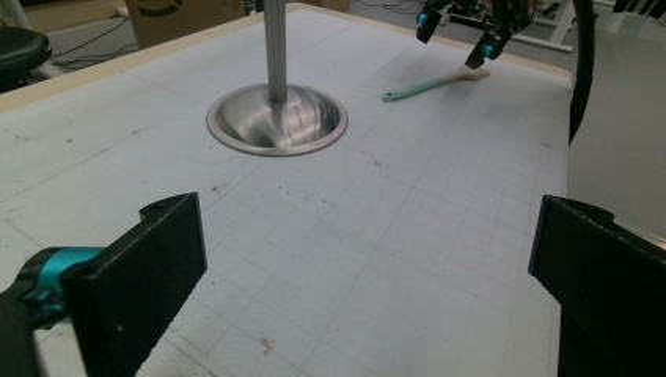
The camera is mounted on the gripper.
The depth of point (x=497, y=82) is 49.2 centimeters.
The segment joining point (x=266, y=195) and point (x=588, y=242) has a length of 23.1 centimeters.
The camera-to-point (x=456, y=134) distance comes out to 37.2 centimeters.
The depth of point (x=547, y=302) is 22.3 centimeters.
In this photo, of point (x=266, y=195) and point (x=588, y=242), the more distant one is point (x=266, y=195).
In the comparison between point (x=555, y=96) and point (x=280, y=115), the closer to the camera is point (x=280, y=115).
